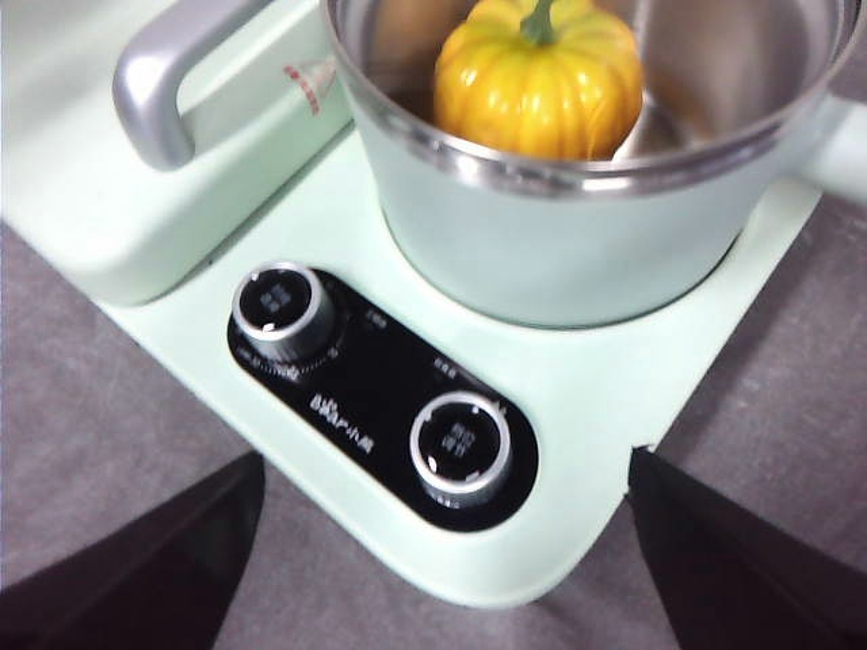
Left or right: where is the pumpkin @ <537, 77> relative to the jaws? Right, I think.
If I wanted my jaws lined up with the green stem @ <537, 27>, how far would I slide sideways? That's 3.2 centimeters right.
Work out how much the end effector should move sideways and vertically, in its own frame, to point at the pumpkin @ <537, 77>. Move the gripper 3.1 centimeters right and 7.5 centimeters up.
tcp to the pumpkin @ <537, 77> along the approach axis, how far Still 12.4 centimeters.
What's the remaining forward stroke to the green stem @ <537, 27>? 13.7 centimeters from the fingertips.
